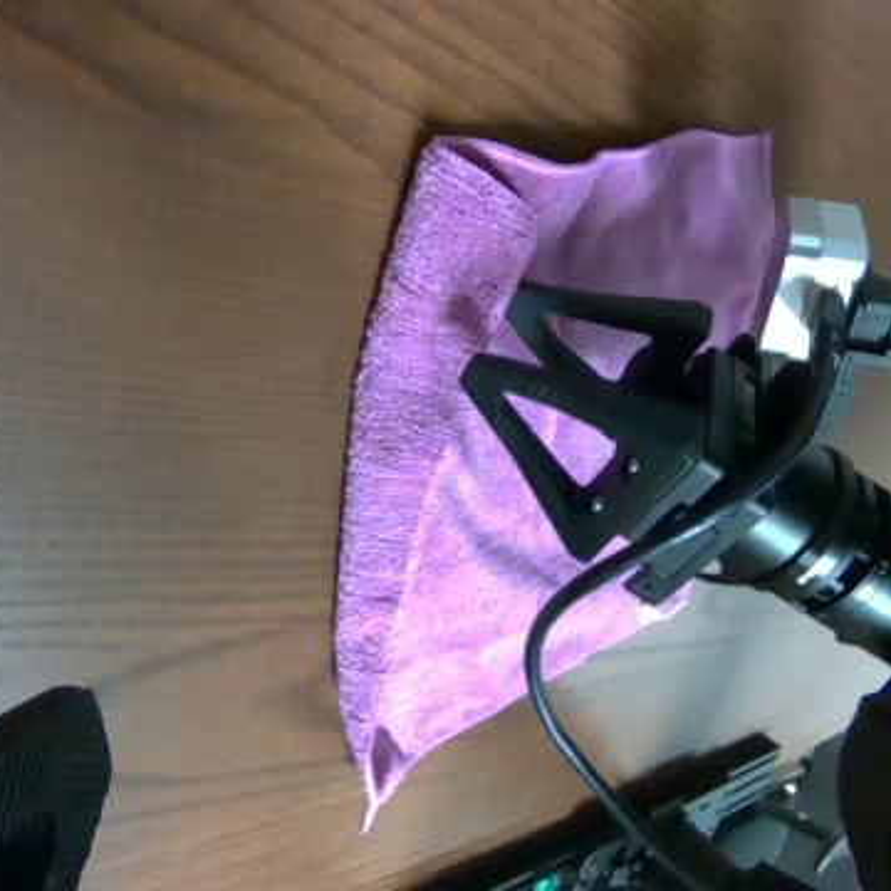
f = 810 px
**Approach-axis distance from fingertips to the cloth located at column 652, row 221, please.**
0.311m.

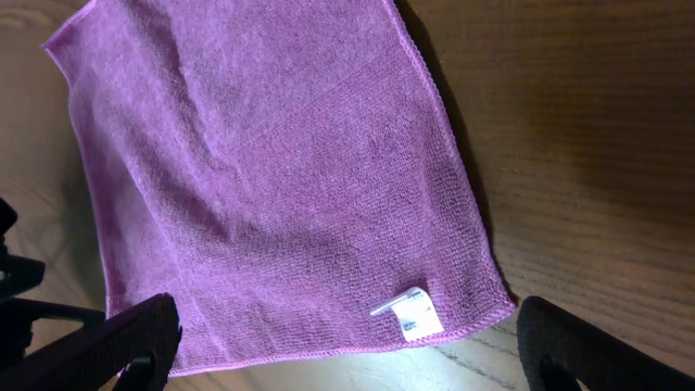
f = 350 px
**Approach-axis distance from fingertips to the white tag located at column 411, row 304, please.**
0.057m.

